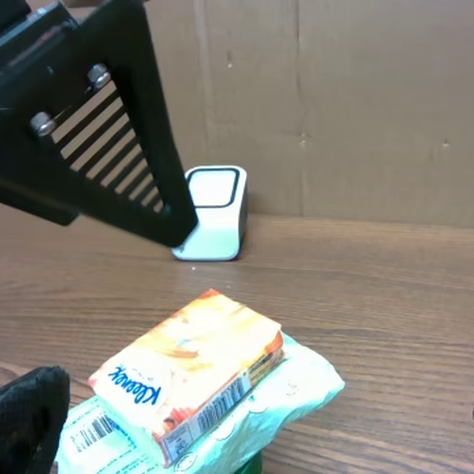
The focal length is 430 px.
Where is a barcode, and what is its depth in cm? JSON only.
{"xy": [232, 394], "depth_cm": 17.8}
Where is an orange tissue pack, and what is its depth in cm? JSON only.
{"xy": [177, 379], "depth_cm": 17.5}
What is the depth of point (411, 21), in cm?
50.4
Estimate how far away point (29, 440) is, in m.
0.082
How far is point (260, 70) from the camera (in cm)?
58.2
